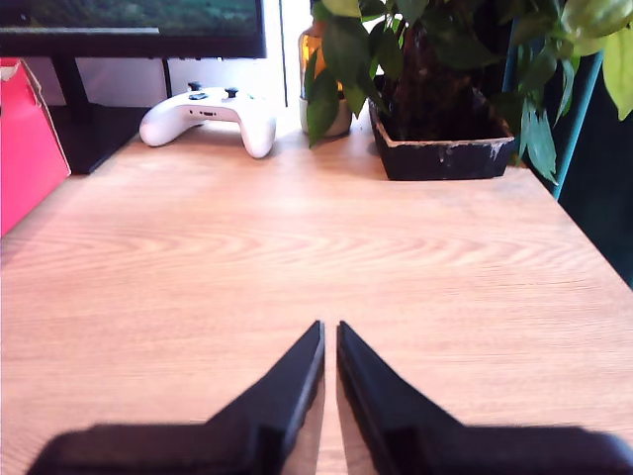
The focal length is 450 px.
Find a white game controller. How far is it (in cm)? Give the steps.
Position in the image: (176, 114)
Opposite edges: (148, 111), (275, 125)
Span in the image = sqrt((275 - 148)**2 + (125 - 111)**2) = 128 px
Actual span ~ 14.9 cm
Distance from the camera = focal length * actual span / span in the image = 450 * 14.9 / 128 = 52.4 cm
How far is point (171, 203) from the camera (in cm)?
41.7
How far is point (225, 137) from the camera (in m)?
0.544
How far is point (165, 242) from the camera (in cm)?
36.7
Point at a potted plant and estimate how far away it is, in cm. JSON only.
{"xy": [438, 129], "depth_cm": 49.7}
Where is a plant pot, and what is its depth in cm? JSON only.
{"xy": [409, 160], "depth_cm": 43.2}
